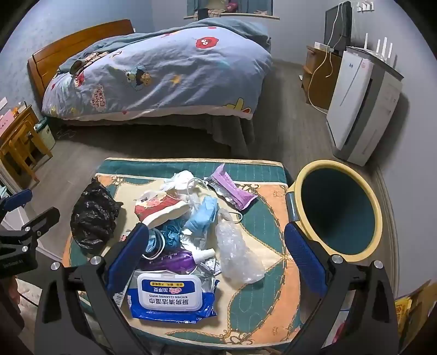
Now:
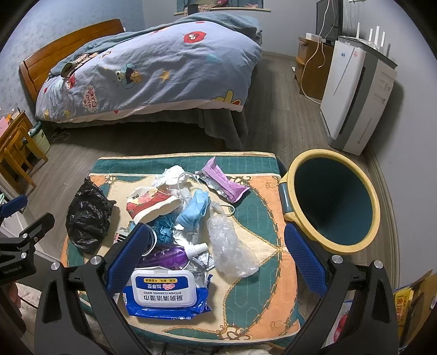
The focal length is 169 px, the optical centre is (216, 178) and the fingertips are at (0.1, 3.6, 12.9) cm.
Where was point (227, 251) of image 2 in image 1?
[235, 257]
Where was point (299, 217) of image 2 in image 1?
[304, 225]
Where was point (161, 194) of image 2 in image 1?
[169, 199]
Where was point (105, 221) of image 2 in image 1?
[111, 223]
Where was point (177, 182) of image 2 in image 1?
[187, 188]
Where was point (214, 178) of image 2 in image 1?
[223, 185]
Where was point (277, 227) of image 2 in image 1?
[283, 235]
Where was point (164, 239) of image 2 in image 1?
[172, 243]
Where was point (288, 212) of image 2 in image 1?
[294, 221]
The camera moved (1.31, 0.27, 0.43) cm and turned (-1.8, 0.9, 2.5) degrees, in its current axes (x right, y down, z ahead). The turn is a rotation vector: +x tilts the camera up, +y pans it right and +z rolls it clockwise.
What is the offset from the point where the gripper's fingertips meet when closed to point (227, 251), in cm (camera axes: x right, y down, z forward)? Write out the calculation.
Match in image 1: (235, 257)
Lens distortion: small
Corrected for the turn = (235, 257) rotated by (1.8, -0.9, -2.5) degrees = (235, 250)
Disparity in x = 235 - 227 = 8 px, too small to triangulate
Depth ≈ 22.5 cm
Right of the camera ≈ 1.6 cm
Down from the camera ≈ 10.4 cm
From the fingertips = (right, down, depth) - fingertips = (1.6, 10.4, 22.5) - (0.1, 3.6, 12.9) = (1.5, 6.8, 9.6) cm
Between the fingers? no
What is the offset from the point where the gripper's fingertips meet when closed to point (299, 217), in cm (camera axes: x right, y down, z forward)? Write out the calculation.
Match in image 1: (304, 225)
Lens distortion: too large to triangulate
Depth ≈ 26.2 cm
Right of the camera ≈ 14.6 cm
Down from the camera ≈ 6.8 cm
From the fingertips = (right, down, depth) - fingertips = (14.6, 6.8, 26.2) - (0.1, 3.6, 12.9) = (14.5, 3.2, 13.3) cm
Between the fingers? no
